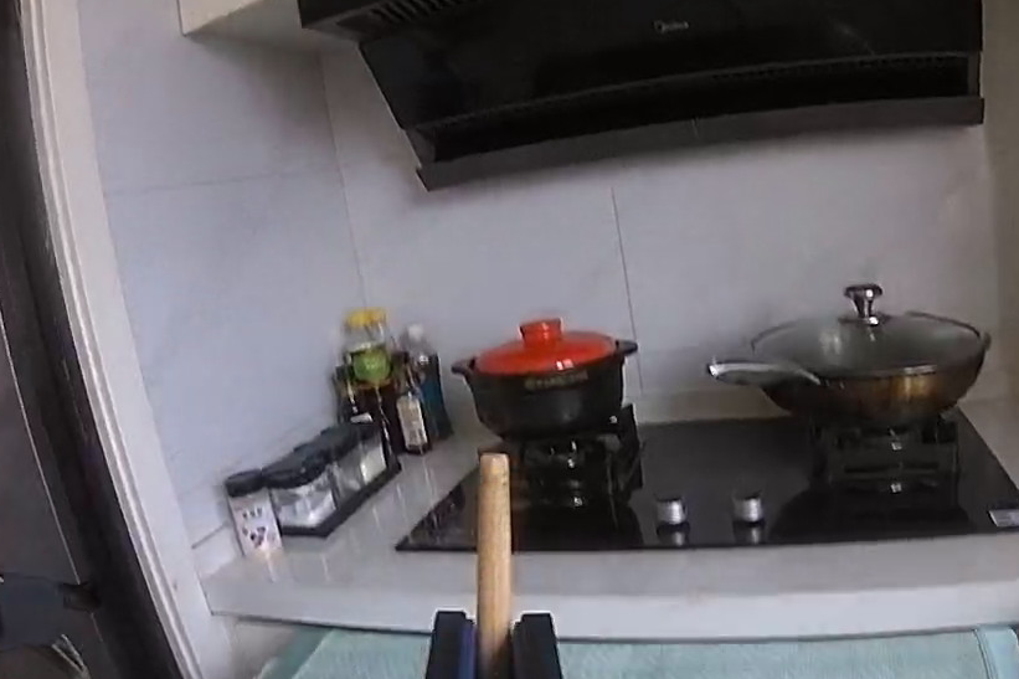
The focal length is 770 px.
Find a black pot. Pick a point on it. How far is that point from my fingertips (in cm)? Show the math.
Where the fingertips would meet: at (495, 641), depth ≈ 12.9 cm
Black pot: at (579, 397), depth ≈ 97.2 cm
Ahead = object depth − fingertip depth = 97.2 − 12.9 = 84.3 cm
Right of the fingertips ≈ 11.4 cm
Down from the fingertips ≈ -7.9 cm
Distance = √(ahead² + right² + down²) = √(84.3² + 11.4² + (-7.9)²) = 85.4 cm
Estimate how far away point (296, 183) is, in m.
1.200
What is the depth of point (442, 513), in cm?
100.9
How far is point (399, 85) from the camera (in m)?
1.054
